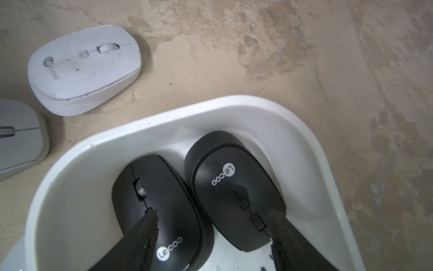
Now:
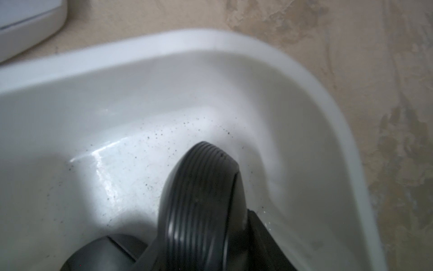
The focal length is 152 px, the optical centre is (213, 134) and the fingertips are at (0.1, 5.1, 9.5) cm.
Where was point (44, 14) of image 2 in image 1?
[128, 74]
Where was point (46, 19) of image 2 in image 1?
[129, 77]
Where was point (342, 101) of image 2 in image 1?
[333, 109]
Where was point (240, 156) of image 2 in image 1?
[255, 153]
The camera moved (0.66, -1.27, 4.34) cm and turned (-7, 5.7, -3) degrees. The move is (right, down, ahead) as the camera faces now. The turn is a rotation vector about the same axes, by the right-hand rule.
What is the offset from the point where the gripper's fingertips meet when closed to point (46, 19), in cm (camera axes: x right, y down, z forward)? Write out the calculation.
Match in image 1: (129, 77)
Lens distortion: small
Corrected for the turn = (129, 77) rotated by (7, -5.7, 3) degrees = (106, 45)
Shift in x = 106 - 46 = 60 px
Pixels from centre = 106 - 213 = -107 px
Depth = (focal length · move right - pixels from centre · move ahead) / shift = (152 · 0.66 - (-107) · 4.34) / 60 = (100.32 - (-464.38)) / 60 = 564.7 / 60 = 9.4 cm
Right of the camera ≈ -10.4 cm
Down from the camera ≈ -6.6 cm
From the fingertips = (right, down, depth) - fingertips = (-10.4, -6.6, 9.4) - (0.1, 5.1, 9.5) = (-10.5, -11.7, -0.1) cm
Between the fingers? no
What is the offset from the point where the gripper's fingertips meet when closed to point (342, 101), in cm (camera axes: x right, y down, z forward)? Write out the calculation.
Match in image 1: (333, 109)
Lens distortion: small
Corrected for the turn = (333, 109) rotated by (7, -5.7, 3) degrees = (314, 98)
Shift in x = 314 - 342 = -28 px
Pixels from centre = 314 - 213 = 101 px
Depth = (focal length · move right - pixels from centre · move ahead) / shift = (152 · 0.66 - 101 · 4.34) / (-28) = (100.32 - 438.34) / (-28) = -338.02 / (-28) = 12.1 cm
Right of the camera = (x - centre x) · depth / focal length = (342 - 213) · 12.1 / 152 = 10.3 cm
Down from the camera = (y - centre y) · depth / focal length = (101 - 134) · 12.1 / 152 = -2.6 cm
From the fingertips = (right, down, depth) - fingertips = (10.3, -2.6, 12.1) - (0.1, 5.1, 9.5) = (10.2, -7.7, 2.6) cm
Between the fingers? no
